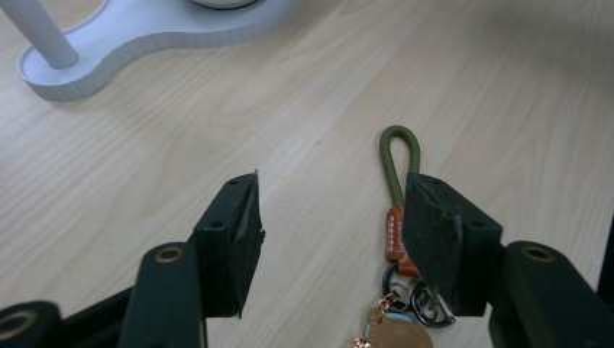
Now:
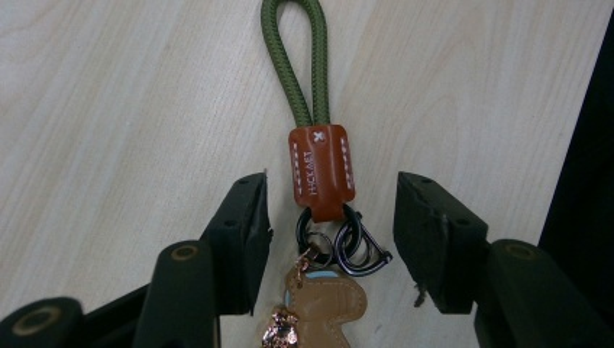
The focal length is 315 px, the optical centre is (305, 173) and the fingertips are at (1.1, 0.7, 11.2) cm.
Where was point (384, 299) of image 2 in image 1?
out of view
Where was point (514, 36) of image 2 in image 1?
[547, 190]
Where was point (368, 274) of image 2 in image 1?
[435, 327]
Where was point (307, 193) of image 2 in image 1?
[397, 251]
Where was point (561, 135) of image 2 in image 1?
[591, 266]
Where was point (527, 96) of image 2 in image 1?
[560, 231]
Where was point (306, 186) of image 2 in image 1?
[396, 245]
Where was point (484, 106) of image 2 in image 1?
[527, 229]
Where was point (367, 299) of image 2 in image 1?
[433, 346]
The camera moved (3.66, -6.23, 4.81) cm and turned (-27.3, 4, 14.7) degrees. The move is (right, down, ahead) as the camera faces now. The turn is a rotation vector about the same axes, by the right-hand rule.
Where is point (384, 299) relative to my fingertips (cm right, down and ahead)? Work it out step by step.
Match in image 1: out of view, so can't triangulate
Depth by eye ≈ 13.5 cm
Right of the camera = (x - centre x) · depth / focal length = (384 - 305) · 13.5 / 315 = 3.4 cm
Down from the camera = (y - centre y) · depth / focal length = (299 - 173) · 13.5 / 315 = 5.4 cm
Offset = (right, down, depth) - fingertips = (3.4, 5.4, 13.5) - (1.1, 0.7, 11.2) = (2.3, 4.7, 2.3) cm
If I closed now, would that point be between the fingertips? no
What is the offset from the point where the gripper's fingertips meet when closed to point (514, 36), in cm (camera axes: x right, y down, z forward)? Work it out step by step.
Match in image 1: (547, 190)
Lens distortion: small
With the camera's turn undone = (547, 190) rotated by (27.3, -4, -14.7) degrees = (521, -32)
Parallax in y = -32 - 36 = -68 px
Pixels from centre = -32 - 173 = -205 px
Depth = (focal length · move down - pixels from centre · move ahead) / parallax = (315 · (-6.23) - (-205) · 4.81) / (-68) = (-1962.45 - (-986.05)) / (-68) = -976.4 / (-68) = 14.4 cm
Right of the camera = (x - centre x) · depth / focal length = (514 - 305) · 14.4 / 315 = 9.6 cm
Down from the camera = (y - centre y) · depth / focal length = (36 - 173) · 14.4 / 315 = -6.3 cm
Offset = (right, down, depth) - fingertips = (9.6, -6.3, 14.4) - (1.1, 0.7, 11.2) = (8.5, -7.0, 3.2) cm
If I closed now, would that point be between the fingertips? no
